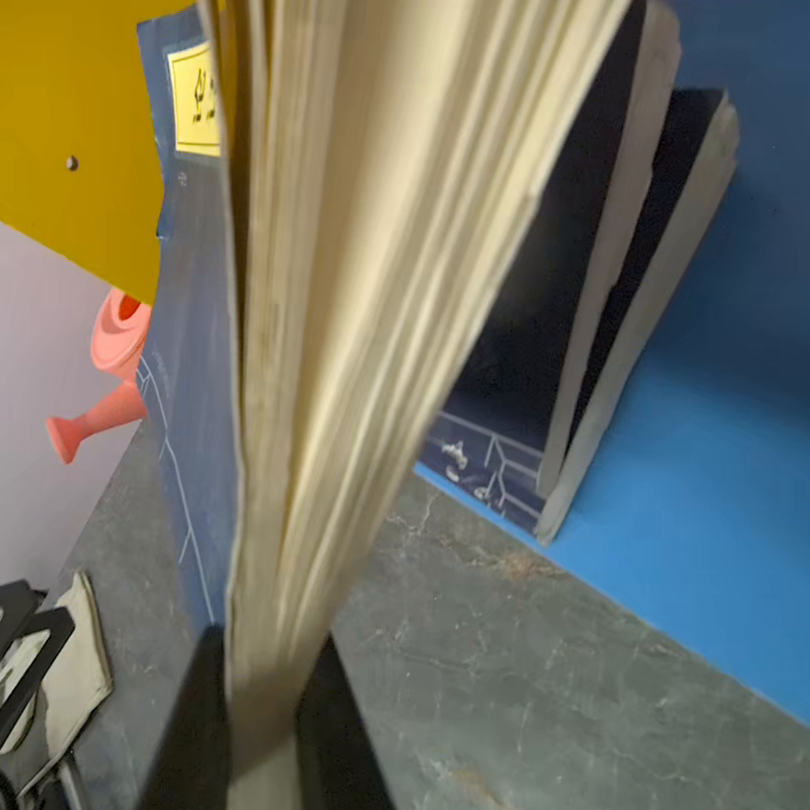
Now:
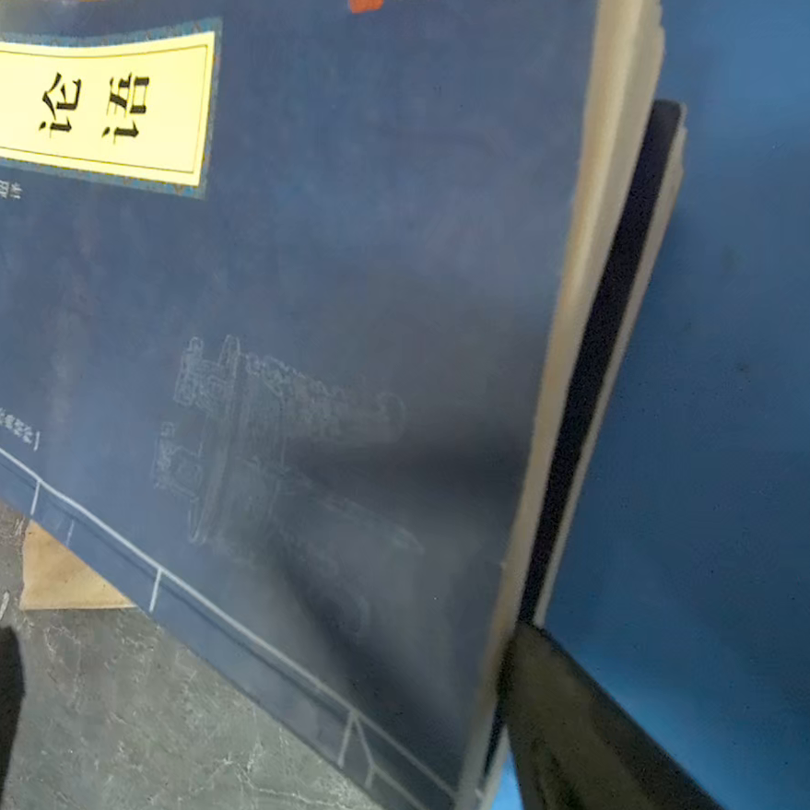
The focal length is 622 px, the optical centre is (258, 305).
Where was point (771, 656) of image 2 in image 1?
[758, 444]
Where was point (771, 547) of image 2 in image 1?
[770, 381]
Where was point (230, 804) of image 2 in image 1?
[379, 662]
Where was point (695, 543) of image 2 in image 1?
[720, 381]
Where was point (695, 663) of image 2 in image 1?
[708, 450]
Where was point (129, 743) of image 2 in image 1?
hidden
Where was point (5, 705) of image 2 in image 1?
on the gripper
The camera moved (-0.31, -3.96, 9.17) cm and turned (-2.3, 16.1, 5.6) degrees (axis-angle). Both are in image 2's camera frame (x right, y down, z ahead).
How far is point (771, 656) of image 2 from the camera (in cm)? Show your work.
Match in image 1: (758, 444)
Lens distortion: small, but non-square pixels can throw off triangulation
Depth by eye ≈ 10.6 cm
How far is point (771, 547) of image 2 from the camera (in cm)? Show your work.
Match in image 1: (770, 381)
Lens distortion: small, but non-square pixels can throw off triangulation
Depth by eye ≈ 11.0 cm
